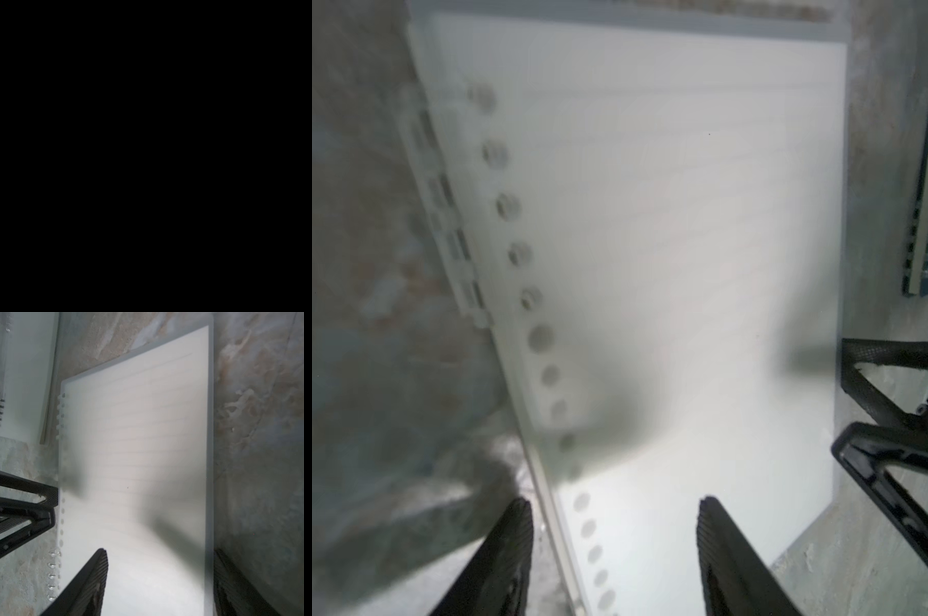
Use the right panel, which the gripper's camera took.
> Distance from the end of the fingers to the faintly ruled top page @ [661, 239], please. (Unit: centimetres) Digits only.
7.3
